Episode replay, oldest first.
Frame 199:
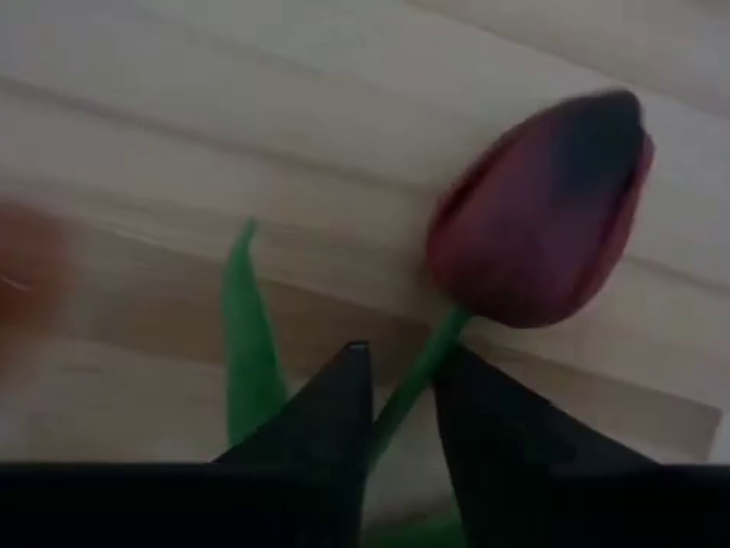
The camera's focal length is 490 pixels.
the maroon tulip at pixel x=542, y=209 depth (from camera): 8 centimetres
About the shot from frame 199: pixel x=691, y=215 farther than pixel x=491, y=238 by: 3 centimetres
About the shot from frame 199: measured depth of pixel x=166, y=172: 10 centimetres
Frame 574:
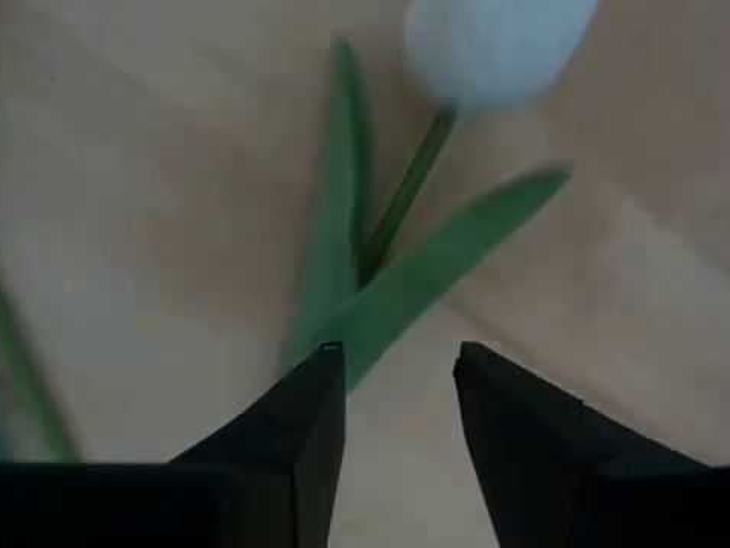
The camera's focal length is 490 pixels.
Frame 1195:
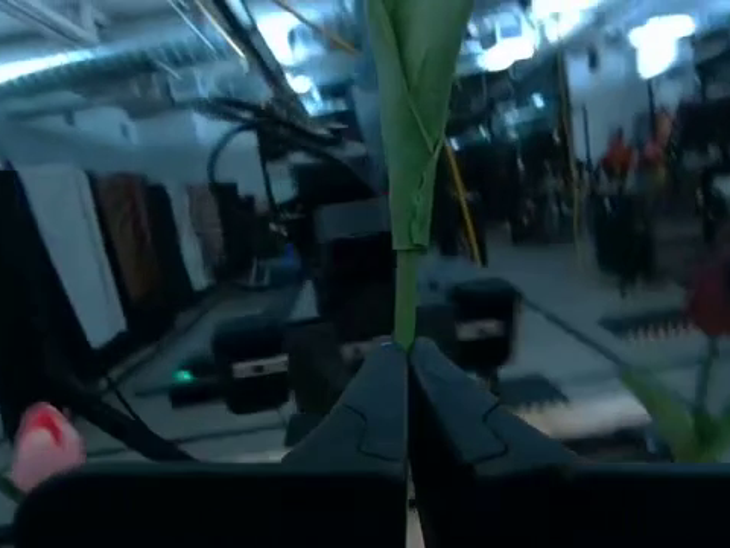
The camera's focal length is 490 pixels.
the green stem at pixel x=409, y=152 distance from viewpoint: 11 centimetres
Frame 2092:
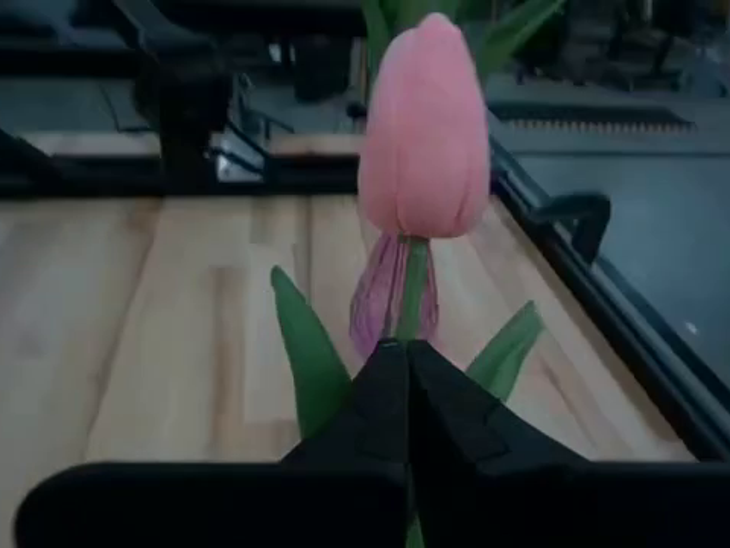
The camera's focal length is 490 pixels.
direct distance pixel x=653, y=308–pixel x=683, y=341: 17 centimetres
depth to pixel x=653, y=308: 180 centimetres
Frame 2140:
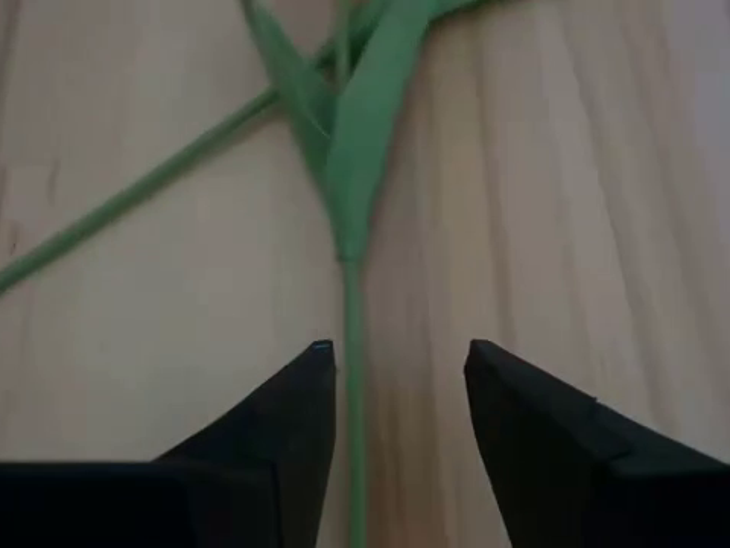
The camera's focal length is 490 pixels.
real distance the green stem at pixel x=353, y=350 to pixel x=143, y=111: 11 centimetres
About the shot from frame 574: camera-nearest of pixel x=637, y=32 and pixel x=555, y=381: Pixel x=637, y=32
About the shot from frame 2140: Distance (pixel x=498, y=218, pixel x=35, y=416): 15 centimetres
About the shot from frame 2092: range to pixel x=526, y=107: 353 centimetres
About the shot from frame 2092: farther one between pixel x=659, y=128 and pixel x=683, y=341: Pixel x=659, y=128
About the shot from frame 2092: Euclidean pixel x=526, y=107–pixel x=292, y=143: 329 centimetres
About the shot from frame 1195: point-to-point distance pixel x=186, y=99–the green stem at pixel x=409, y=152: 501 centimetres
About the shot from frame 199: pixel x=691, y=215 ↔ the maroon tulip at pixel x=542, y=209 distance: 6 centimetres
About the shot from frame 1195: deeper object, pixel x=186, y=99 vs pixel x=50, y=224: Pixel x=186, y=99
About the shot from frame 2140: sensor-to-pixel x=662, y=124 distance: 16 centimetres
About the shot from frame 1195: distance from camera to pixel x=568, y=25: 465 centimetres
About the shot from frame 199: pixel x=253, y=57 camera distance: 10 centimetres
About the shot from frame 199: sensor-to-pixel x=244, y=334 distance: 11 centimetres
